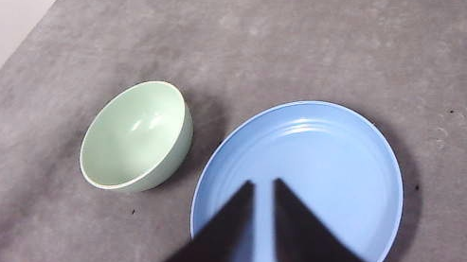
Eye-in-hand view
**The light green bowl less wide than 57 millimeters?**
no

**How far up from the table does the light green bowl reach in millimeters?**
I'd say 55 millimeters.

